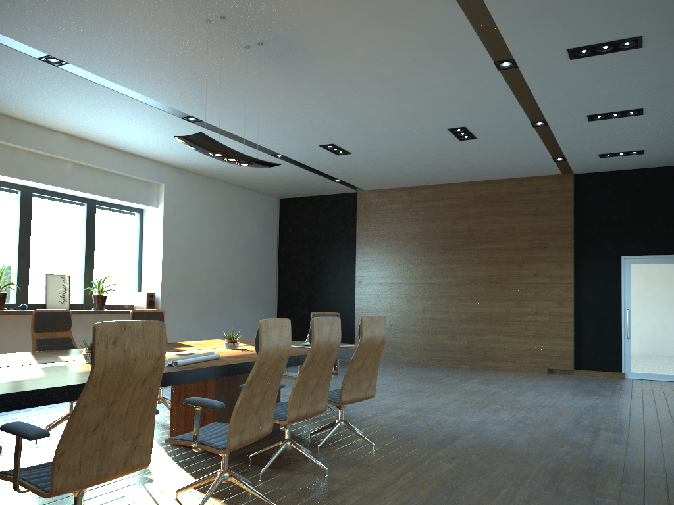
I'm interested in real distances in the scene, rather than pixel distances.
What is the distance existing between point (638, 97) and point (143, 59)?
5.62 meters

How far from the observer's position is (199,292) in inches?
449

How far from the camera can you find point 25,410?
6342 mm

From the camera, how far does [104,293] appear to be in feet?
33.0

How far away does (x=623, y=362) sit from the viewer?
404 inches

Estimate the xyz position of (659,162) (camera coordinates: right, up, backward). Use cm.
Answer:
(548, 198, -989)

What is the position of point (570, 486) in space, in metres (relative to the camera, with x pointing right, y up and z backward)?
(1.59, -1.41, -3.97)

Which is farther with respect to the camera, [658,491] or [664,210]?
[664,210]

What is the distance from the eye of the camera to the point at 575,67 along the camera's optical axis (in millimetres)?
6047

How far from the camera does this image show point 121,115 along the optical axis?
310 inches

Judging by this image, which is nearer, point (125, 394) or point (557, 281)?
point (125, 394)

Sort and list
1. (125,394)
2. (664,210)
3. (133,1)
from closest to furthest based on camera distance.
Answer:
1. (125,394)
2. (133,1)
3. (664,210)

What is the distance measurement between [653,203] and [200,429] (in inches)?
371

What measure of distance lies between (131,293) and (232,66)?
569 centimetres

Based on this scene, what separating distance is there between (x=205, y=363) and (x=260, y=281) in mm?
9376

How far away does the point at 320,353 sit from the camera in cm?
412

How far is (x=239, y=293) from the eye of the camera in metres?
12.5

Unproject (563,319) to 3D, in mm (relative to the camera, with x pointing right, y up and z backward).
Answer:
(4146, -731, -10693)

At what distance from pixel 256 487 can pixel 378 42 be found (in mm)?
4118

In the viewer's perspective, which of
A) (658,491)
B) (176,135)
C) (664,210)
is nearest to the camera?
(658,491)

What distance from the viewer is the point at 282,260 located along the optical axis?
13.8 metres

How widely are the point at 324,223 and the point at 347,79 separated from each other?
687 cm

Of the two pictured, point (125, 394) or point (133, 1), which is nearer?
point (125, 394)
